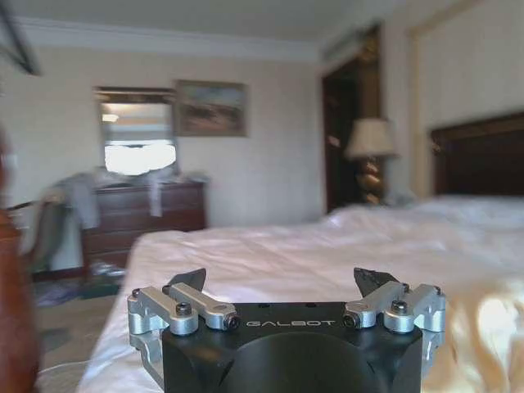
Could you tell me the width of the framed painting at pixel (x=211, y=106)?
76.5 cm
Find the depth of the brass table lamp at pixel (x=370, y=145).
272.3 cm
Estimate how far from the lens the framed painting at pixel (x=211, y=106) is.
367.1 cm
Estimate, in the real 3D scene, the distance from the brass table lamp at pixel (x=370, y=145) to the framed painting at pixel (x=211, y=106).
186.6 cm
